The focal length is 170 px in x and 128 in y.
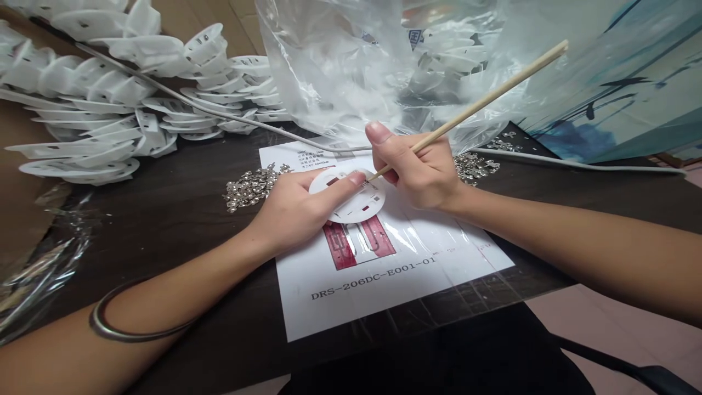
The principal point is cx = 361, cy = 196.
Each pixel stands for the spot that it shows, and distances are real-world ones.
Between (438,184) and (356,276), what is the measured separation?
0.420ft

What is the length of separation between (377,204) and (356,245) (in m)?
0.060

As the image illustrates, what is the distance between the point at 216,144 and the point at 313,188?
0.251m

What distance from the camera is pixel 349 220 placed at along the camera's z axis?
0.508ft

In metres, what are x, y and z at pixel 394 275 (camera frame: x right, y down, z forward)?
(0.030, 0.095, 0.157)

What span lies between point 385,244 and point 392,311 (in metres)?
0.069

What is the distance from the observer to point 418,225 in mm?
182

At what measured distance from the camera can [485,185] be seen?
0.214m

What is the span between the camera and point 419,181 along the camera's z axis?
11.5cm

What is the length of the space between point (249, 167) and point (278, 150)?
2.12 inches

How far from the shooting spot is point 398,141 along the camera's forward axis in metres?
0.107

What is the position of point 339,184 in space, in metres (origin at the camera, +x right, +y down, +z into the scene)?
(-0.017, -0.013, 0.140)

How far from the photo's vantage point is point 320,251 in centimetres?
17.2

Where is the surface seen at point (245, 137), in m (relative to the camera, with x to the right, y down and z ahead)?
(-0.189, -0.130, 0.284)

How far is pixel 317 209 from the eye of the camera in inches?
4.96

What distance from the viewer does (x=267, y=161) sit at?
246mm

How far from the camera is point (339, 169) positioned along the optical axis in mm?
155
